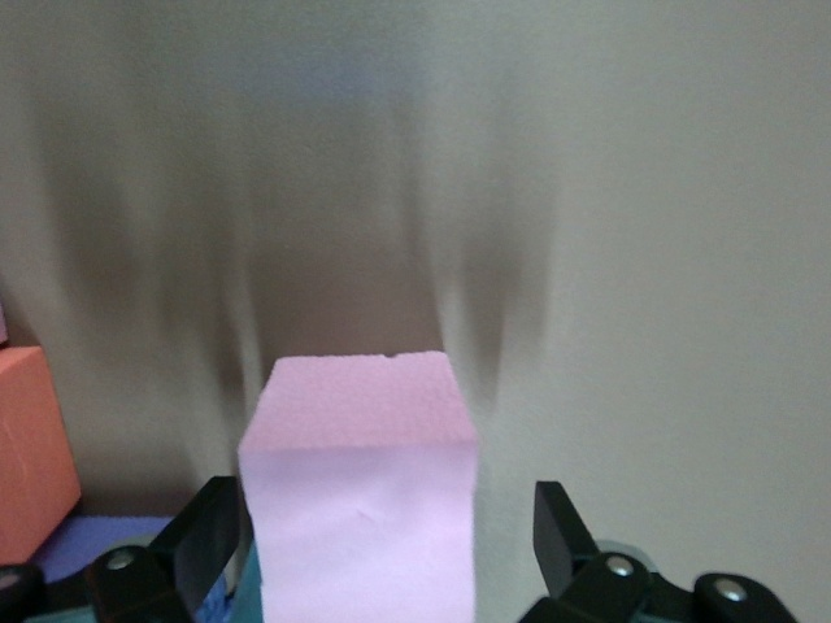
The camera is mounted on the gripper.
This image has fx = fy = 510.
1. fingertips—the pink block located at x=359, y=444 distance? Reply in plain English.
The gap between the jaw tips and the pink block located at x=359, y=444 is about 0.052 meters.
